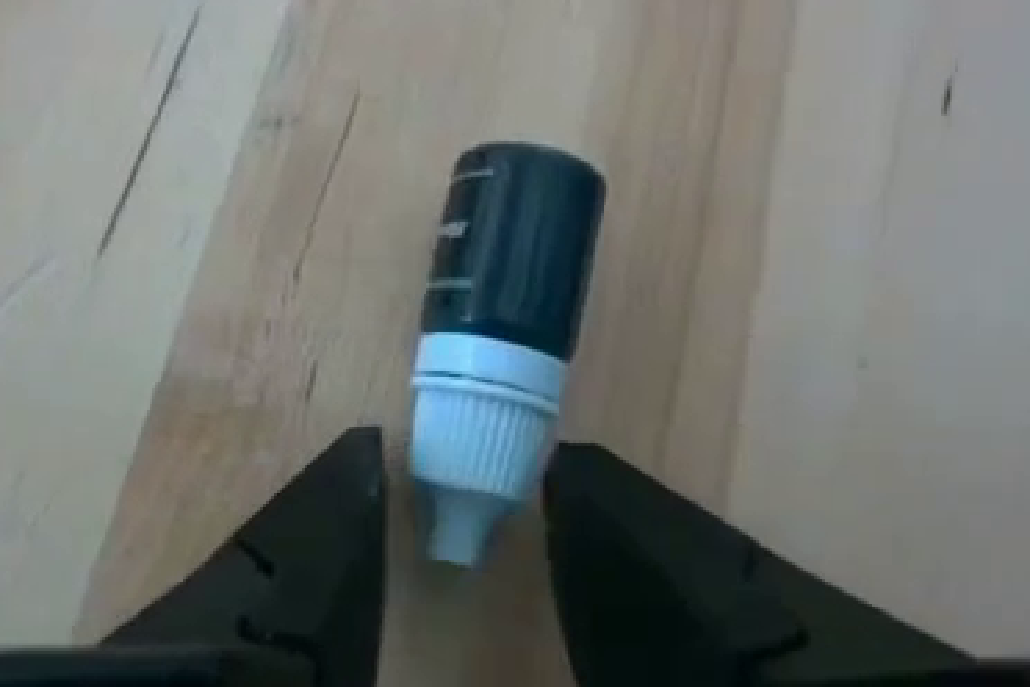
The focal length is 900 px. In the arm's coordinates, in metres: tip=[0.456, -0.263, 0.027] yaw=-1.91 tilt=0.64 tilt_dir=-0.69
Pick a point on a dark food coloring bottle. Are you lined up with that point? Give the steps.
Dark food coloring bottle: pixel (508, 247)
Where the gripper would land if it went straight down: (472, 470)
Offset right in the image ≈ -0.001 m
Offset up in the image ≈ 0.023 m
Image right, in the arm's axes = (cos(yaw), sin(yaw)) = (cos(-1.91), sin(-1.91)) = (-0.333, -0.943)
Image up, in the arm's axes = (-sin(yaw), cos(yaw)) = (0.943, -0.333)
Move = offset right × image right + offset up × image up = -0.001 × (-0.333, -0.943) + 0.023 × (0.943, -0.333) = (0.022, -0.007) m
Goal = tip + move = (0.456, -0.263) + (0.022, -0.007) = (0.478, -0.270) m
Distance to move = √(0.022² + (-0.007)²) = 0.023 m
Lined up (within 0.02 m)? 0.023 ≥ 0.02, so no
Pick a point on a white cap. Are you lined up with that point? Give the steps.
White cap: pixel (483, 405)
Where the gripper would land if it went straight down: (472, 470)
Offset right in the image ≈ -0.003 m
Offset up in the image ≈ 0.006 m
Image right, in the arm's axes = (cos(yaw), sin(yaw)) = (cos(-1.91), sin(-1.91)) = (-0.333, -0.943)
Image up, in the arm's axes = (-sin(yaw), cos(yaw)) = (0.943, -0.333)
Move = offset right × image right + offset up × image up = -0.003 × (-0.333, -0.943) + 0.006 × (0.943, -0.333) = (0.007, 0.001) m
Goal = tip + move = (0.456, -0.263) + (0.007, 0.001) = (0.463, -0.262) m
Distance to move = √(0.007² + 0.001²) = 0.007 m
Lined up (within 0.02 m)? 0.007 < 0.02, so yes
